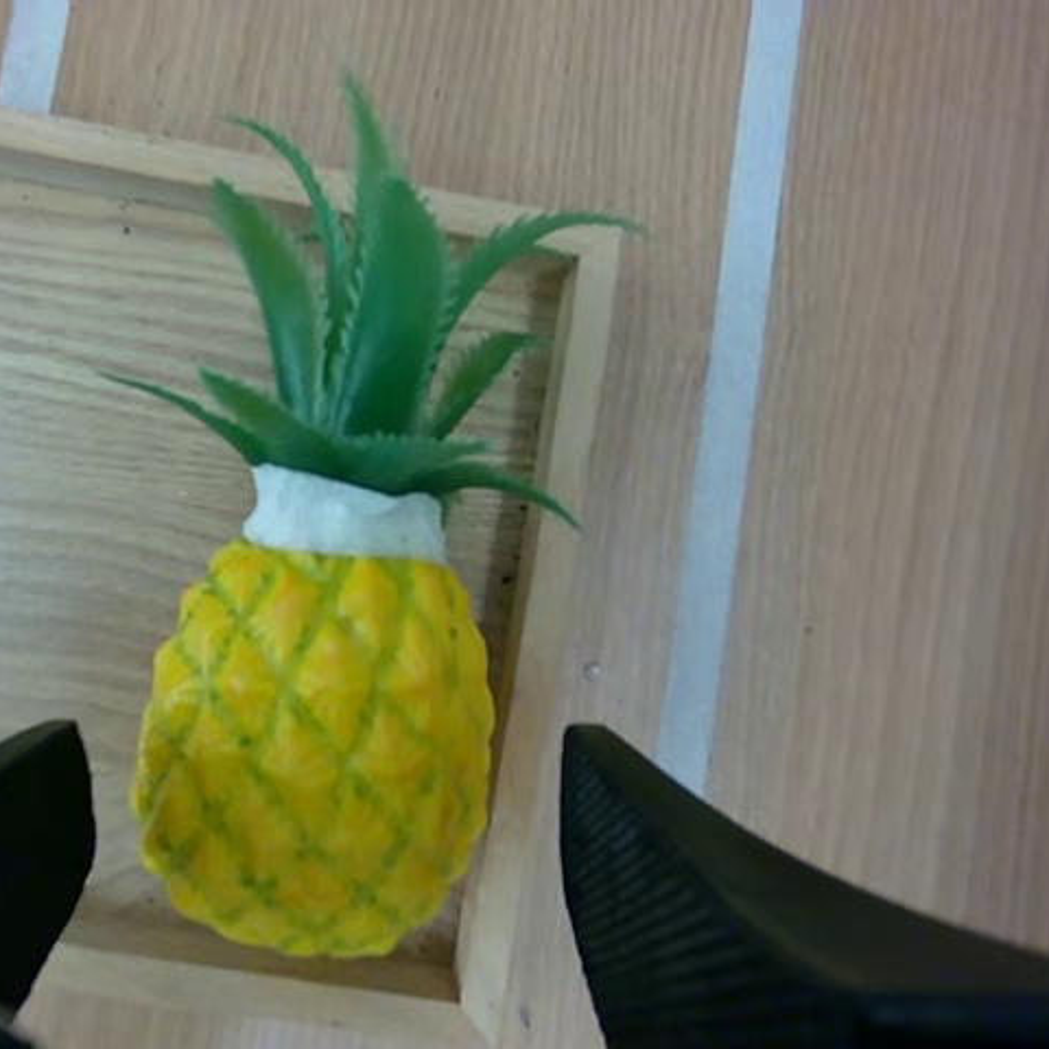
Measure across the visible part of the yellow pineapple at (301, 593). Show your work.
Actual size ≈ 10.6 cm
Edge pixels: (203, 922), (420, 195)
Size in the image = √((420 - 203)² + (922 - 195)²) = 759 px
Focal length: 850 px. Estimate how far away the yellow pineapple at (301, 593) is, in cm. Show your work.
Depth = focal length · actual size / size in the image = 850 · 10.6 / 759 = 11.9 cm
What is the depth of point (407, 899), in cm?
11.9
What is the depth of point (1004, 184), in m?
0.194
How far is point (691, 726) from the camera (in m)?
0.185
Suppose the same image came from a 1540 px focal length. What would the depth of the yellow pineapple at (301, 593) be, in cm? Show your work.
Depth = focal length · actual size / size in the image = 1540 · 10.6 / 759 = 21.5 cm
